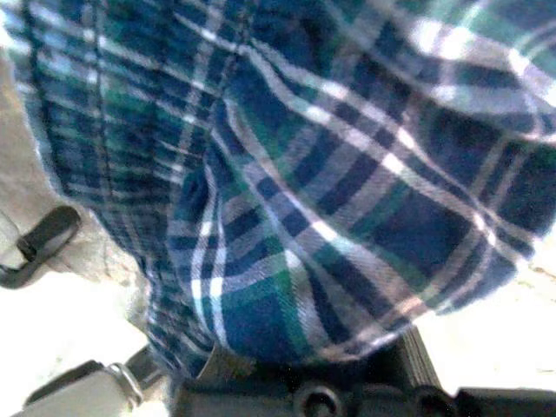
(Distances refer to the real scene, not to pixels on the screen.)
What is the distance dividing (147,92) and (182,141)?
1.2 centimetres

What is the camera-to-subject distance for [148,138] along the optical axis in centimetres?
7.7

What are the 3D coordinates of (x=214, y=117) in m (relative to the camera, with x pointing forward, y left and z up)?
(0.069, 0.013, 0.017)

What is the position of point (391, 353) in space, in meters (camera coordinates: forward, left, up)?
(0.068, -0.021, -0.029)

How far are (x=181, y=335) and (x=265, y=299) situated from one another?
6.4 cm

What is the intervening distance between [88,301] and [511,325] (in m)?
0.90

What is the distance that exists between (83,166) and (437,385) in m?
0.09

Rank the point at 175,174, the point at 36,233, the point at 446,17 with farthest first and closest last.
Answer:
the point at 36,233, the point at 175,174, the point at 446,17

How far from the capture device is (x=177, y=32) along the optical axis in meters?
0.07

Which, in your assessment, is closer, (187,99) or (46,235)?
(187,99)

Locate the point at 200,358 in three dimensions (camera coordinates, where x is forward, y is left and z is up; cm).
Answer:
(10.6, 2.4, -4.7)

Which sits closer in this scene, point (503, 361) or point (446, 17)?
point (446, 17)

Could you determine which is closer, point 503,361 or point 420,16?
point 420,16

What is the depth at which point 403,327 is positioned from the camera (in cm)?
6.3

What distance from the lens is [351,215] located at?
58 mm

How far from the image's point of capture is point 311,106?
63mm

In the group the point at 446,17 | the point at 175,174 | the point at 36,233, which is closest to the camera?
the point at 446,17

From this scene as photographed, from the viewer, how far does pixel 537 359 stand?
2.568 feet

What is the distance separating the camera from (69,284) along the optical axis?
0.71 m

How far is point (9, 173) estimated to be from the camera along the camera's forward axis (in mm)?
744

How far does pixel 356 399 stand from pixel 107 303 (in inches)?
29.92

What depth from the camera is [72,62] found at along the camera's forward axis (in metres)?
0.07
